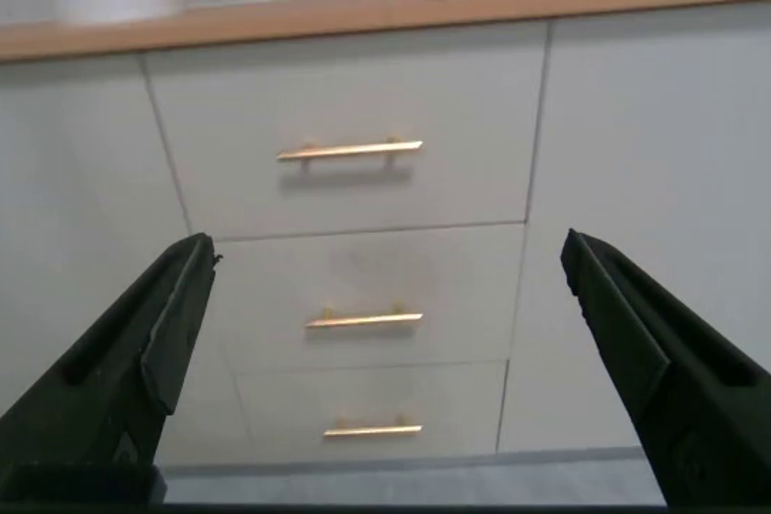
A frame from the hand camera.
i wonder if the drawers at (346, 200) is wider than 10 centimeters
yes

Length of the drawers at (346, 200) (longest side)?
~41.6 centimeters

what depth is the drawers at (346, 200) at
~58.6 centimeters

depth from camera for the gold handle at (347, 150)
~53.1 centimeters

